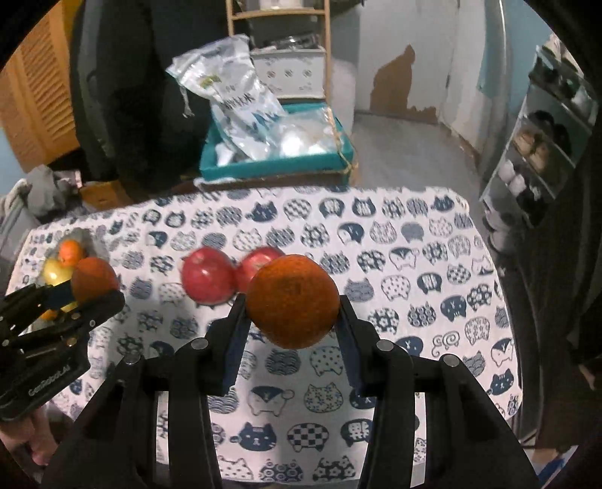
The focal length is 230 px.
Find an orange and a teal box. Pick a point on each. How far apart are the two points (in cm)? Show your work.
Orange: pixel (291, 296), depth ≈ 9.4 cm
Teal box: pixel (243, 170), depth ≈ 48.2 cm
Difference in the image plane ≈ 20.8 cm
Depth difference = 48.2 − 9.4 = 38.8 cm
Straight-line distance = √(difference in the image plane² + depth difference²) = √(20.8² + 38.8²) = 44.0 cm
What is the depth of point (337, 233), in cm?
33.6
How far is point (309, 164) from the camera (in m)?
0.49
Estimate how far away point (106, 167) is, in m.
0.55
